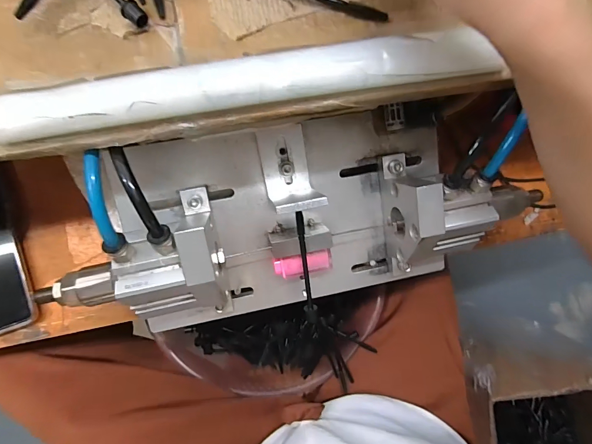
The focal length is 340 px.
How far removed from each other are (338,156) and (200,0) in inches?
5.99

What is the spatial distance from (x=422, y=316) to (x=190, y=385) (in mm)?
328

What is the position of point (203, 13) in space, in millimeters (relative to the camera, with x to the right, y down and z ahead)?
(-55, -125, 203)

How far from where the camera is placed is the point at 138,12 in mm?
190

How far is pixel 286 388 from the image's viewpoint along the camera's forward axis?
0.489m

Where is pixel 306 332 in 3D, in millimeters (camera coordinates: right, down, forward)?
(15, 156, 492)

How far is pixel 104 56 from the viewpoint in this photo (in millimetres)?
196

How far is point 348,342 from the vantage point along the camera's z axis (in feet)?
1.631

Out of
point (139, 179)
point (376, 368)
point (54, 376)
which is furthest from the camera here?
point (376, 368)

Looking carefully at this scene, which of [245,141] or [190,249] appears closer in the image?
[190,249]

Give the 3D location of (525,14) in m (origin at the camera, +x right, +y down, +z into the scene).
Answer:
(0.093, -0.084, 0.136)

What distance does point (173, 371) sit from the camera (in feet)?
1.523

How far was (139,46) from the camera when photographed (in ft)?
0.653

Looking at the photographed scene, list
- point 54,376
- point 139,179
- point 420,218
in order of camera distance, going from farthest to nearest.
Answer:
1. point 54,376
2. point 139,179
3. point 420,218

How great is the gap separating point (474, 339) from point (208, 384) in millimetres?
566

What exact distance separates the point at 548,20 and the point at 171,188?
255mm

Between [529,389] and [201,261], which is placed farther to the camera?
[529,389]

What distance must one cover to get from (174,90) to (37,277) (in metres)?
0.246

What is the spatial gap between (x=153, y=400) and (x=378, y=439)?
277 millimetres

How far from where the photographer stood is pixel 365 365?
18.98 inches

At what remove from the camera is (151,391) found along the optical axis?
0.442 meters

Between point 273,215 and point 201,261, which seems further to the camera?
point 273,215

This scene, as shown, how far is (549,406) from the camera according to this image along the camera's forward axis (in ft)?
2.390
